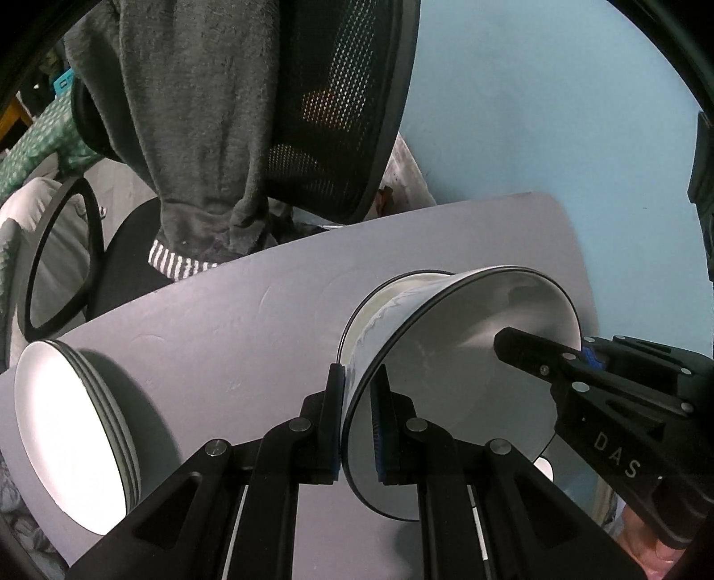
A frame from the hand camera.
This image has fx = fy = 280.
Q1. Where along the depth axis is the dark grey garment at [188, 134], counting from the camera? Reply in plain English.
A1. The dark grey garment at [188, 134] appears at a camera distance of 22.1 centimetres.

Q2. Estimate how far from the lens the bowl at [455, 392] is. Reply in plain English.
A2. The distance between the lens and the bowl at [455, 392] is 13.0 centimetres.

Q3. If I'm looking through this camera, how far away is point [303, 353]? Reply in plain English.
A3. The estimated depth of point [303, 353] from the camera is 18.2 centimetres.

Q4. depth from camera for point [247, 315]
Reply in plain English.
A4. The camera is separated from point [247, 315] by 17.9 centimetres.

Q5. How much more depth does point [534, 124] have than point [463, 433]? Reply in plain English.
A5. From the camera, point [534, 124] is more distant than point [463, 433] by 10.5 centimetres.

